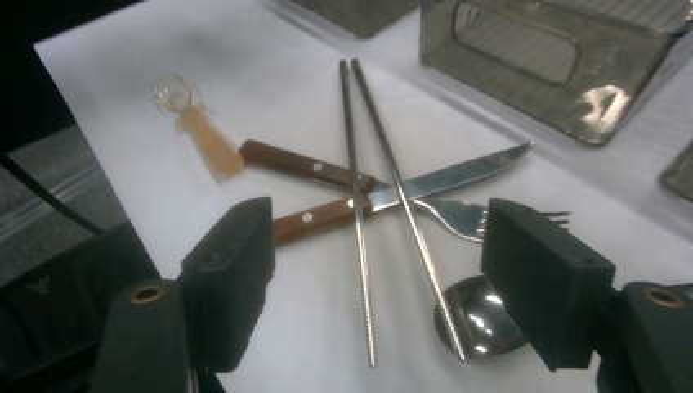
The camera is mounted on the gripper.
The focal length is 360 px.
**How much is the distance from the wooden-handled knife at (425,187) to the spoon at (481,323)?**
about 3.2 in

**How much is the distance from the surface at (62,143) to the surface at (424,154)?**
about 59.6 in

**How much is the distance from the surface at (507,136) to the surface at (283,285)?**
about 6.7 in

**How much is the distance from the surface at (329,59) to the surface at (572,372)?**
about 10.8 in

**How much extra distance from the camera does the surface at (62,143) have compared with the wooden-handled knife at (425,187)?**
about 42.1 in

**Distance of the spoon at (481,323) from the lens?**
about 6.4 in

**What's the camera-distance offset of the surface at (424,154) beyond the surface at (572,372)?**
about 3.2 in

